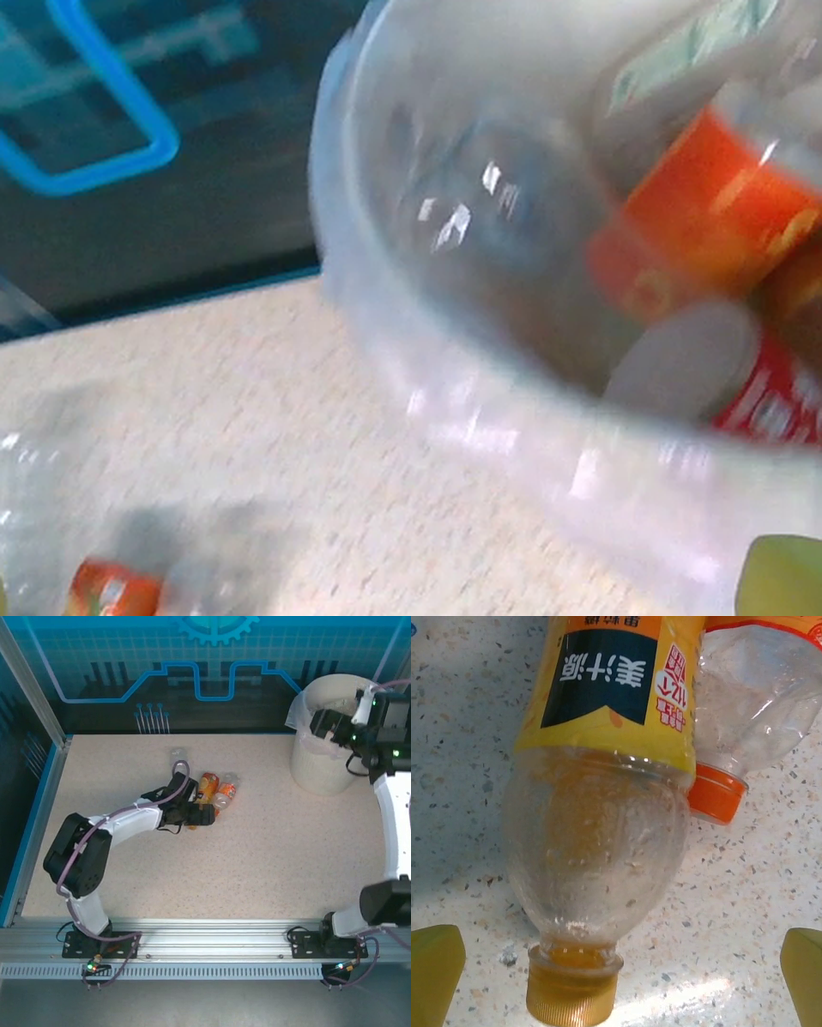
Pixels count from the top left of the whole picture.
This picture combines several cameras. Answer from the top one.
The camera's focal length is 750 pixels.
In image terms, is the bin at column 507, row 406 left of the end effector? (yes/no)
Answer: No
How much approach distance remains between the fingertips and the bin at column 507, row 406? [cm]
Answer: 8.7
